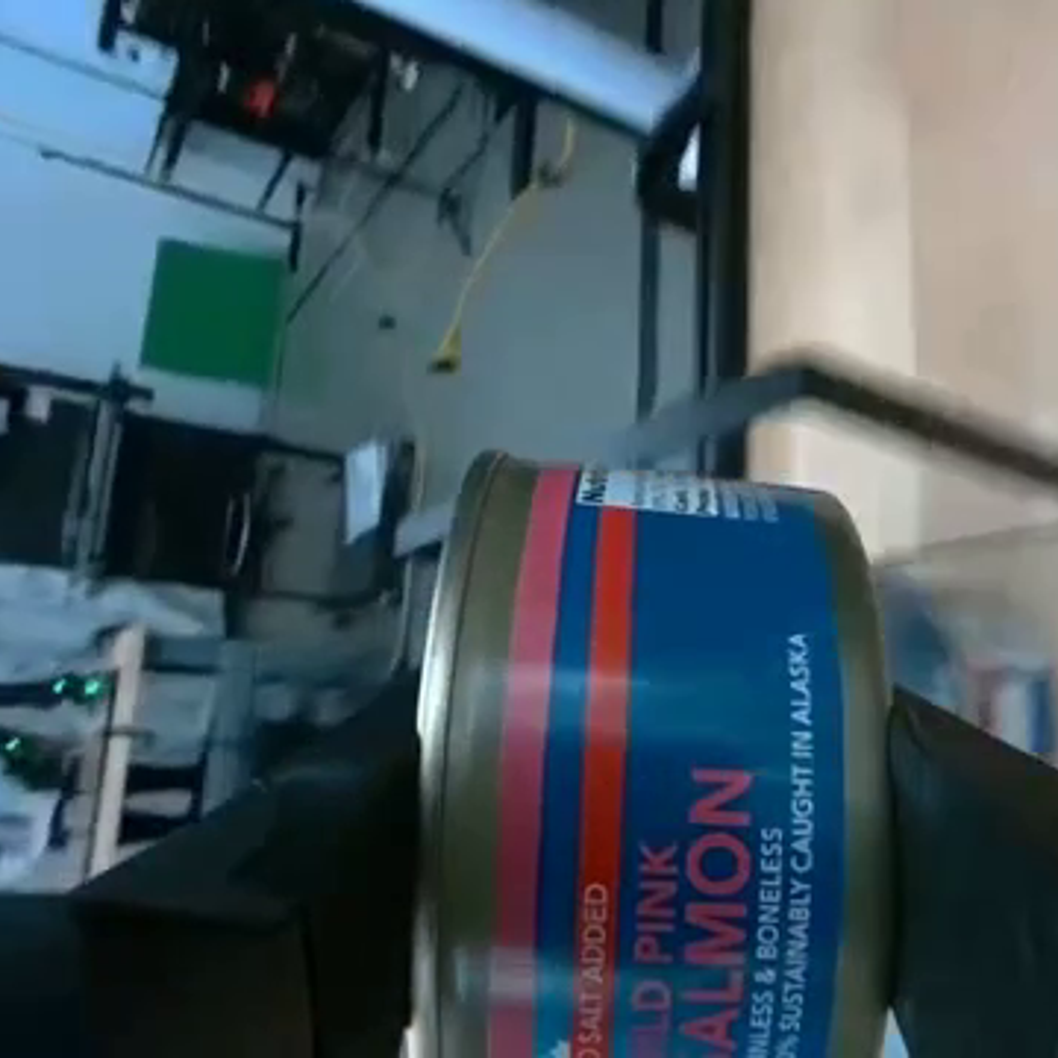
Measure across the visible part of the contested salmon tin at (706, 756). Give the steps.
Actual size ~ 4.1 cm
Opposite edges: (424, 756), (883, 756)
Size in pixels = 883 - 424 = 459 px
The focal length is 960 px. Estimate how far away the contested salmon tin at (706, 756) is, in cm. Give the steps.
Depth = focal length * actual size / size in pixels = 960 * 4.1 / 459 = 8.6 cm
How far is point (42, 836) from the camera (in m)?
2.733
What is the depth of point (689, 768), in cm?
8.2
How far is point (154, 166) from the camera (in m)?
4.219
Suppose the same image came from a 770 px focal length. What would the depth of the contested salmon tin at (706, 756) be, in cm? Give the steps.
Depth = focal length * actual size / size in pixels = 770 * 4.1 / 459 = 6.9 cm
